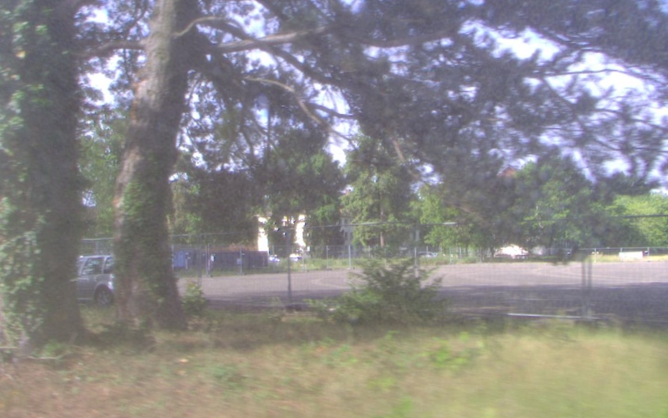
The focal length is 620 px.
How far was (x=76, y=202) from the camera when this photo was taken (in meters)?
6.97

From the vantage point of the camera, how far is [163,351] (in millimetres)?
6511

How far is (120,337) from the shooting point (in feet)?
23.2

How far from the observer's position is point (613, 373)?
5623 mm

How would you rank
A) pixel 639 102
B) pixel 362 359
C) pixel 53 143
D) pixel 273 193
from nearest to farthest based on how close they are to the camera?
pixel 362 359 → pixel 53 143 → pixel 639 102 → pixel 273 193

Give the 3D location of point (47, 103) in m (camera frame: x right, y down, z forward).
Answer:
(-2.92, -1.03, 6.38)

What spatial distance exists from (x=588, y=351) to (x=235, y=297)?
1523 cm

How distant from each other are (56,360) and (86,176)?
2191 mm

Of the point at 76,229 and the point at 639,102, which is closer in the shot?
the point at 76,229

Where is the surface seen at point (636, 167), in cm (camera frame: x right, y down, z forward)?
(435, -56, 894)

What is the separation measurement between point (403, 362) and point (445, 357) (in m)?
0.42

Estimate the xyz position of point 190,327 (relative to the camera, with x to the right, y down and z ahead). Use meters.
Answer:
(-2.15, 1.71, 9.13)

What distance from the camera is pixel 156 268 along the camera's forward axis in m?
8.65

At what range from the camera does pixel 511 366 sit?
19.2 ft

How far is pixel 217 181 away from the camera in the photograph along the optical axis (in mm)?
16627

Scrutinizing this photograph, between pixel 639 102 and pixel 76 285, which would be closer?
pixel 76 285

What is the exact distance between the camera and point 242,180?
18037 mm

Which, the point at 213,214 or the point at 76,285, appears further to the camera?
the point at 213,214

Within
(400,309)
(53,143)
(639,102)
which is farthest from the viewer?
(400,309)

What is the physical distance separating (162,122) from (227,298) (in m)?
11.1

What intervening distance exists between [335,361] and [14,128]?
154 inches

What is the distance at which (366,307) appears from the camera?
1131 centimetres

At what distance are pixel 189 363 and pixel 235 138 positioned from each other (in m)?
8.38
